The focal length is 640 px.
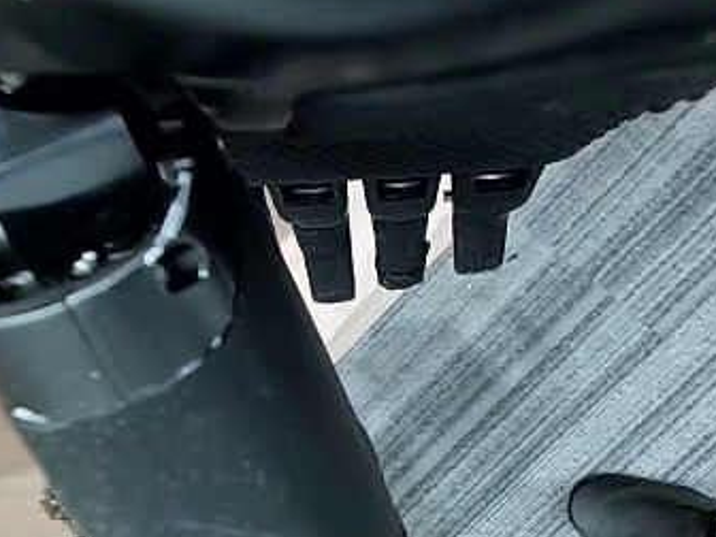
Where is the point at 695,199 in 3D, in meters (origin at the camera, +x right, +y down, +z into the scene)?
(0.304, -0.061, 0.601)

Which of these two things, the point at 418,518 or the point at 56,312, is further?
the point at 418,518

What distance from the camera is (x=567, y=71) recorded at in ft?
0.183

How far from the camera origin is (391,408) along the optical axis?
0.645m

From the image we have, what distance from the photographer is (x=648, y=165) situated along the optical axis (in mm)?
620

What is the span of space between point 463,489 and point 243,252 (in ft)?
1.941

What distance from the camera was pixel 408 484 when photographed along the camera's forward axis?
621 mm

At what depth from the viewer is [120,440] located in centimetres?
5.9

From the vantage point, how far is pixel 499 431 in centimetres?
60.4

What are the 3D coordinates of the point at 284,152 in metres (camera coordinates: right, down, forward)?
(-0.008, -0.012, 0.068)

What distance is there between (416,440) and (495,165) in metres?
0.585

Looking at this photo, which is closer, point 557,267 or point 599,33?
point 599,33

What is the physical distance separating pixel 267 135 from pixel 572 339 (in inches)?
23.01

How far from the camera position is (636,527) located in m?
0.528

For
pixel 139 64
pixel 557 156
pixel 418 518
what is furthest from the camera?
pixel 418 518

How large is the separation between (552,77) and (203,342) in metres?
0.038

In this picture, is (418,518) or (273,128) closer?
(273,128)

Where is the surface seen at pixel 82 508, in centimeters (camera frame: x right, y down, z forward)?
(-2.8, 2.4, 6.2)

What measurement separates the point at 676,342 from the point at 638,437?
3.62 inches

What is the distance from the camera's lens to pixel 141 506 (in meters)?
0.061

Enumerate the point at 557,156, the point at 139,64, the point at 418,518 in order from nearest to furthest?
the point at 139,64, the point at 557,156, the point at 418,518

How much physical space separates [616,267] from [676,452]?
0.173m

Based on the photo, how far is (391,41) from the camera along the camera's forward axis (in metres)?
0.050
